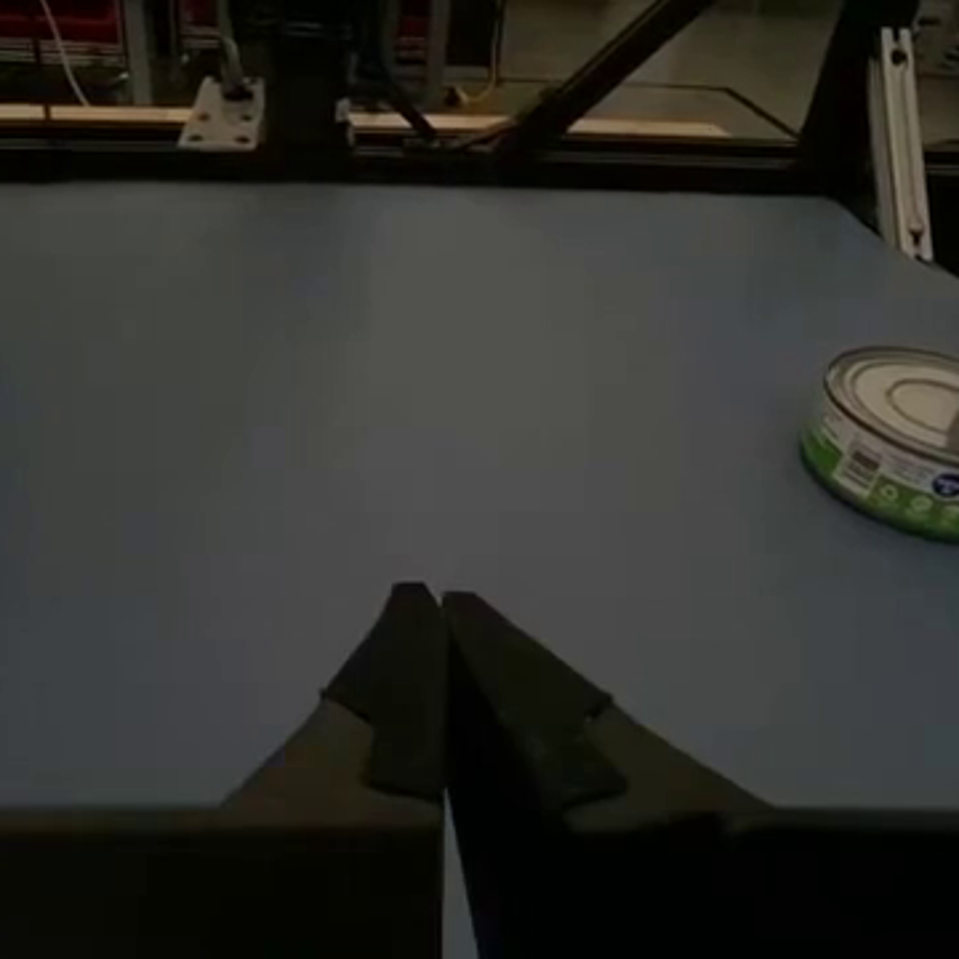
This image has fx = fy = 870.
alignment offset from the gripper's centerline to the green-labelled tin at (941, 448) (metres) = 0.181 right / 0.032 down
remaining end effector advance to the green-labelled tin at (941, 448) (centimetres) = 18.1
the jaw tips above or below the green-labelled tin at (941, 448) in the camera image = below
